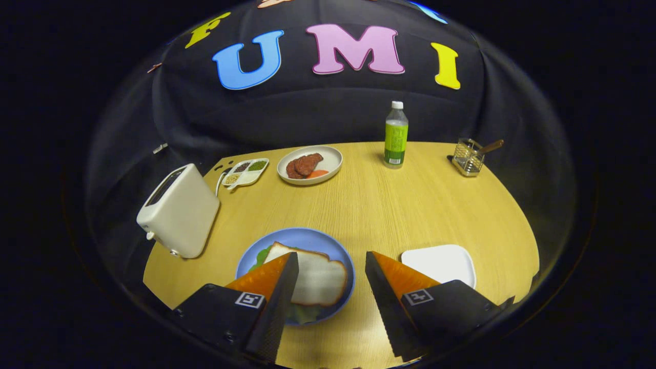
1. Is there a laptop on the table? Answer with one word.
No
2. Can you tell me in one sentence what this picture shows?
A two-fingered gripper reaches over a wooden table set with a sandwich on a blue plate, a white toaster, other dishes of food, a bottle and a glass container, with colourful letters on a dark cloth behind.
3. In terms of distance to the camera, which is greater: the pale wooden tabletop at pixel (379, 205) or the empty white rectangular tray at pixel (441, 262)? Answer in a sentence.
In this photo, of the pale wooden tabletop at pixel (379, 205) and the empty white rectangular tray at pixel (441, 262), the more distant one is the pale wooden tabletop.
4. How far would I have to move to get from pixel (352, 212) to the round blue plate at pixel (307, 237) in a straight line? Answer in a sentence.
The actual distance between pixel (352, 212) and the round blue plate at pixel (307, 237) is close to 4.7 inches.
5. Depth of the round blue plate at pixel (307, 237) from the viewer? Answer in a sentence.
From the lens, the round blue plate at pixel (307, 237) is about 11.4 inches away.
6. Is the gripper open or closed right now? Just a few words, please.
It is open.
